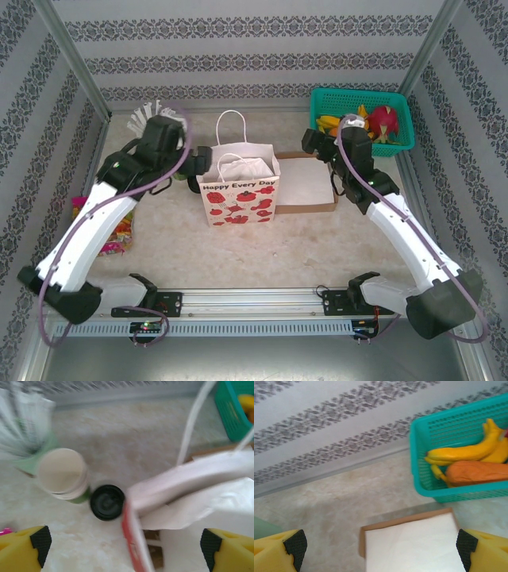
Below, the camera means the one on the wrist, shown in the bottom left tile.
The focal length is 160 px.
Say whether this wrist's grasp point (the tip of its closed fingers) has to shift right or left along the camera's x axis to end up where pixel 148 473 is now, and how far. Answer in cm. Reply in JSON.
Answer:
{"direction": "right", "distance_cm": 6.9}

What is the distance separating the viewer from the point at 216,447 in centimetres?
49.8

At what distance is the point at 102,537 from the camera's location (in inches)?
15.15

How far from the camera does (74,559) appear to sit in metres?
0.365

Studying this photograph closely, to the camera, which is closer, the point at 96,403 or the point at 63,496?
the point at 63,496

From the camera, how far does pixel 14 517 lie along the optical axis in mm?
395

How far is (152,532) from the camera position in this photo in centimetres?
37.7

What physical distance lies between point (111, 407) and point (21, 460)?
1.202 ft

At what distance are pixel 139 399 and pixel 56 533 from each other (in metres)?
0.517

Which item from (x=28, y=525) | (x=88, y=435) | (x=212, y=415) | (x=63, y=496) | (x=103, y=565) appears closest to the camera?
(x=63, y=496)

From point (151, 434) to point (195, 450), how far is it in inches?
5.84

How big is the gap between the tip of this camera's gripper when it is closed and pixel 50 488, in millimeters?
260

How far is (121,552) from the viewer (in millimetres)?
374

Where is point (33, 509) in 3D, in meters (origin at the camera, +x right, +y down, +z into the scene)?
(-0.239, 0.082, 0.405)

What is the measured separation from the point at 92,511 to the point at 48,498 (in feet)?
0.435

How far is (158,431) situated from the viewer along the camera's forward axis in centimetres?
51.4

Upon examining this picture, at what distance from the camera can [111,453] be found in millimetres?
476

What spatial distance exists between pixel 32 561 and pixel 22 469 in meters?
0.301

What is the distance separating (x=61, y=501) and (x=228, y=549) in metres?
0.407

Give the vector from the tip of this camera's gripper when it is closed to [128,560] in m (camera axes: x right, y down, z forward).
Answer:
(0.008, 0.162, 0.274)

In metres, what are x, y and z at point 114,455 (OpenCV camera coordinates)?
(-0.030, -0.068, 0.474)

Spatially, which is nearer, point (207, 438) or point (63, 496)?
point (63, 496)

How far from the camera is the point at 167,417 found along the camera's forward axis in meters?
0.538

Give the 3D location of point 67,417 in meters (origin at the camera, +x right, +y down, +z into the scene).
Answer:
(-0.193, -0.201, 0.521)

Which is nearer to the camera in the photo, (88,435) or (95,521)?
(95,521)

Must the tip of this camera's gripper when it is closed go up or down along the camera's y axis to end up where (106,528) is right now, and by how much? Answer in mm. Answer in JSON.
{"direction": "down", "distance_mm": 94}

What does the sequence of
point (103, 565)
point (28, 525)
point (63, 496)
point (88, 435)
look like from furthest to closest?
point (88, 435), point (28, 525), point (103, 565), point (63, 496)
